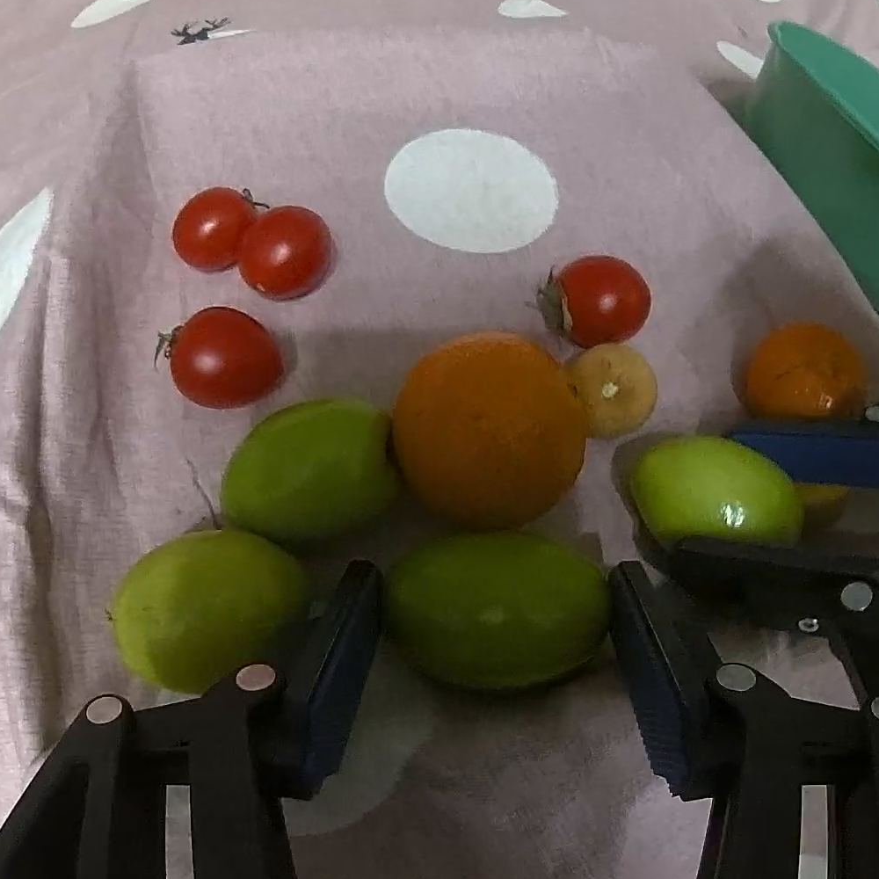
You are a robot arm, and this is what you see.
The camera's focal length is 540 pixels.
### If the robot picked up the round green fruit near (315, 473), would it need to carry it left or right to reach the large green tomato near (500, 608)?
Right

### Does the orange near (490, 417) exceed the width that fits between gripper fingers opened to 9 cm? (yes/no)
No

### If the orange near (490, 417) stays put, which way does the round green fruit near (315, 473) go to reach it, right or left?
Right

